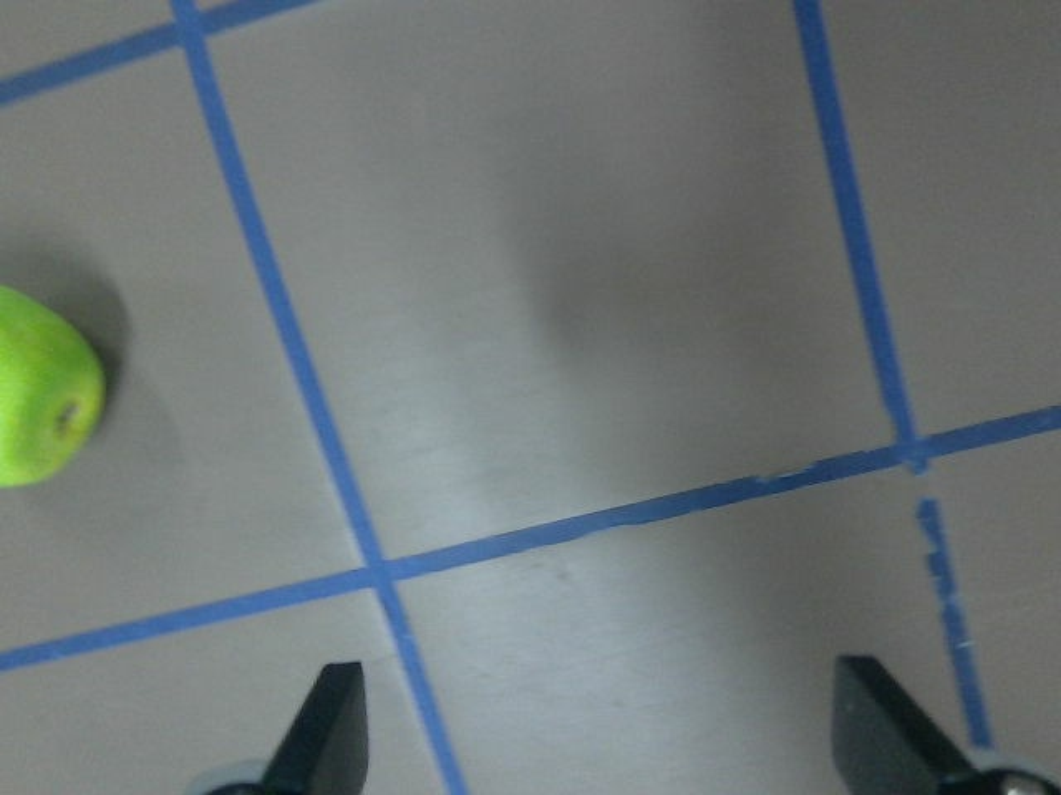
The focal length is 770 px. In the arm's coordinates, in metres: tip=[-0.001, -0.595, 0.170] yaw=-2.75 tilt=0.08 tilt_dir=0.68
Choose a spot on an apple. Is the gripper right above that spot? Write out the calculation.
Apple: pixel (53, 385)
Spot straight below the gripper: (597, 476)
Error right in the picture ~ -0.211 m
Error up in the picture ~ 0.049 m
Picture right, in the arm's axes = (cos(yaw), sin(yaw)) = (cos(-2.75), sin(-2.75)) = (-0.924, -0.382)
Picture up, in the arm's axes = (-sin(yaw), cos(yaw)) = (0.382, -0.924)
Move = error right * picture right + error up * picture up = -0.211 * (-0.924, -0.382) + 0.049 * (0.382, -0.924) = (0.214, 0.035) m
Goal = tip + move = (-0.001, -0.595) + (0.214, 0.035) = (0.213, -0.560) m
Distance to move = sqrt(0.214**2 + 0.035**2) = 0.217 m
Lined up (within 0.02 m)? 0.217 >= 0.02, so no
